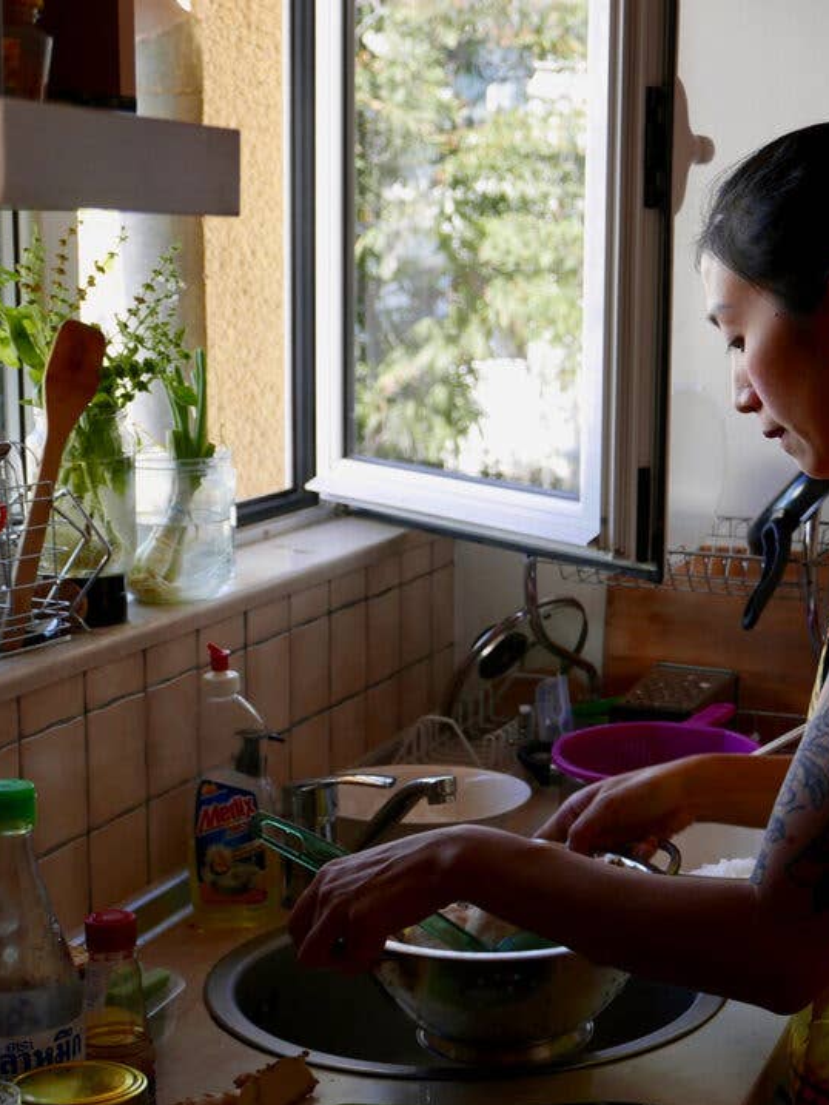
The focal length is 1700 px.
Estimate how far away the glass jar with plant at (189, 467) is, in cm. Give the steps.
Edges: (195, 351), (185, 603)
Real size ≈ 26.7 cm
Apparent size = √((195 − 185)² + (603 − 351)²) = 252 px
Distance = focal length × real size ÷ apparent size = 1700 × 26.7 ÷ 252 = 180.1 cm
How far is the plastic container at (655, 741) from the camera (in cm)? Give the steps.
Edges: (556, 773), (749, 736)
Real size ≈ 23.6 cm
Apparent size = √((749 − 556)² + (773 − 736)²) = 197 px
Distance = focal length × real size ÷ apparent size = 1700 × 23.6 ÷ 197 = 203.7 cm
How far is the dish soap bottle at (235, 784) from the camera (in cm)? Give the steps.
Edges: (226, 649), (226, 927)
Real size ≈ 26.3 cm
Apparent size = 927 − 649 = 278 px
Distance = focal length × real size ÷ apparent size = 1700 × 26.3 ÷ 278 = 160.8 cm
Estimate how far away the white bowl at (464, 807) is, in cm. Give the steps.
Edges: (337, 795), (532, 795)
Real size ≈ 20.4 cm
Apparent size = 532 − 337 = 195 px
Distance = focal length × real size ÷ apparent size = 1700 × 20.4 ÷ 195 = 177.8 cm
